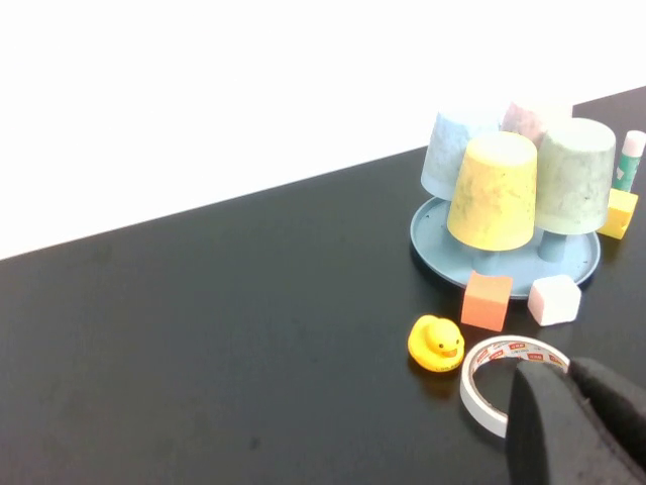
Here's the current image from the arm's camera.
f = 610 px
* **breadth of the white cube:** 4.6 centimetres
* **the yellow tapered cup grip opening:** 7.1 centimetres
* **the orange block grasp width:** 3.8 centimetres
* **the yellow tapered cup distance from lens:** 55.7 centimetres
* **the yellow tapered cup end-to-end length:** 10.8 centimetres
